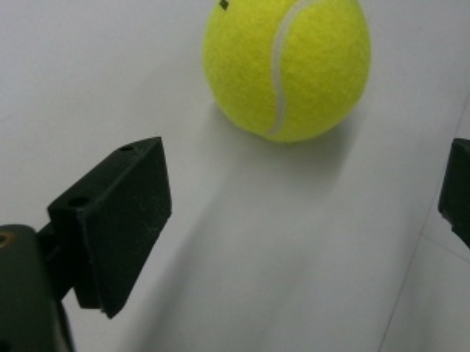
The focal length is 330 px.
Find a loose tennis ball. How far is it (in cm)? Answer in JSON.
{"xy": [287, 65], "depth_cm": 10.7}
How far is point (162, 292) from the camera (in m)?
0.118
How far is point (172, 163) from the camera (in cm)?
14.1
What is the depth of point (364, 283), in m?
0.134
